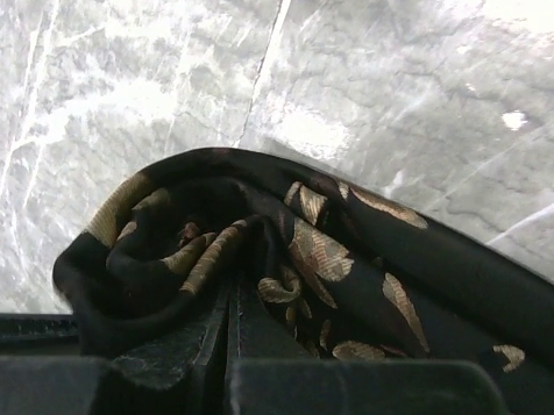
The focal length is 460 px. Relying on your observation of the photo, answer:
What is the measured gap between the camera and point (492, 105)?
0.104m

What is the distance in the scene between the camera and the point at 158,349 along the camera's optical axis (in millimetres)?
82

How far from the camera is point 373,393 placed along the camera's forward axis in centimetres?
3.2

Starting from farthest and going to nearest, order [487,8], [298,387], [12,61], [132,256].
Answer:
[12,61] → [132,256] → [487,8] → [298,387]

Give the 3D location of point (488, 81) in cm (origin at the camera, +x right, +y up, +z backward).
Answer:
(4.6, 2.7, -10.3)

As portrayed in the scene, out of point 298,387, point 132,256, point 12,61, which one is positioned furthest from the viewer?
point 12,61

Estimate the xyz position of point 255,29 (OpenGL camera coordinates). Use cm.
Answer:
(-0.7, 5.4, -14.0)

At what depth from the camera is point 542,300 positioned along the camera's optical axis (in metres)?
0.100

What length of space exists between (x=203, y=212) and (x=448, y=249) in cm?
6.9

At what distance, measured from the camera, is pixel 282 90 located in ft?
0.452

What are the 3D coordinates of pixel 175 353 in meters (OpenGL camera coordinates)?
(-0.018, -0.026, -0.079)

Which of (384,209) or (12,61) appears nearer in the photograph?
(384,209)

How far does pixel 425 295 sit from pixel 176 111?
10.9 cm

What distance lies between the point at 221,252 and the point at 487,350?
0.070 m

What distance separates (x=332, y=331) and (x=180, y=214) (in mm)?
54

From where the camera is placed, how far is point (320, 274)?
121 mm

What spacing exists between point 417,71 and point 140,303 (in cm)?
8.8

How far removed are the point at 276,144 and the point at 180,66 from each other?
0.166 ft

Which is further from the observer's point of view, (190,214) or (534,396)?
(190,214)

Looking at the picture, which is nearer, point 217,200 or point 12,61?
point 217,200

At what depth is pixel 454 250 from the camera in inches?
4.29

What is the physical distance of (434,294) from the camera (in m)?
0.112

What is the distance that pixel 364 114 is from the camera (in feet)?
0.403
